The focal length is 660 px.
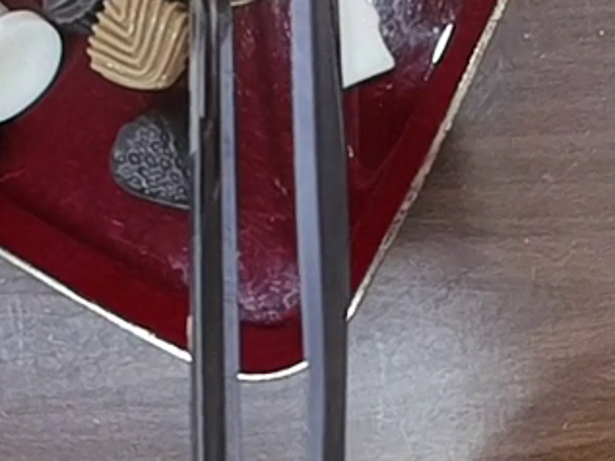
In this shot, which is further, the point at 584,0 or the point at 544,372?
the point at 544,372

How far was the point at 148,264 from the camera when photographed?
0.199 metres

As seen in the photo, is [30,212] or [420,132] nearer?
[420,132]

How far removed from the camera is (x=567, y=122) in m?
0.181

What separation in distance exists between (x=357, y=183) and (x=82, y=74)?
89 mm

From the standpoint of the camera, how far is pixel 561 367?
7.76 inches

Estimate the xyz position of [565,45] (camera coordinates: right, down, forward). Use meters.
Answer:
(0.076, -0.052, 0.176)

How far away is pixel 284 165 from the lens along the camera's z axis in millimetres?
188

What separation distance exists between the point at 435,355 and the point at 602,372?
0.056m

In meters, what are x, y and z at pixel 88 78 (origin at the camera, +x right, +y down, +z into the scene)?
(-0.066, -0.046, 0.188)

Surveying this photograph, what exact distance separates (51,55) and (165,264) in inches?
2.84

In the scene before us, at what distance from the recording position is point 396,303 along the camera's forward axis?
0.197 meters

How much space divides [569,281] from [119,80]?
0.145m

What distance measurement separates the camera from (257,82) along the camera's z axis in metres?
0.184

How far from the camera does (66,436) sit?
221 millimetres

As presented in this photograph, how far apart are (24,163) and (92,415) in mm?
91

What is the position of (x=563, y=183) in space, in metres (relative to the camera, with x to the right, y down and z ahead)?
(0.076, -0.013, 0.185)

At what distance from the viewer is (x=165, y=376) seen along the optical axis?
21.1 centimetres

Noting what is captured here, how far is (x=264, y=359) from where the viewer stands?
0.619 feet

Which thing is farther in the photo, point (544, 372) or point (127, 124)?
point (544, 372)

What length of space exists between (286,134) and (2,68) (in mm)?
86
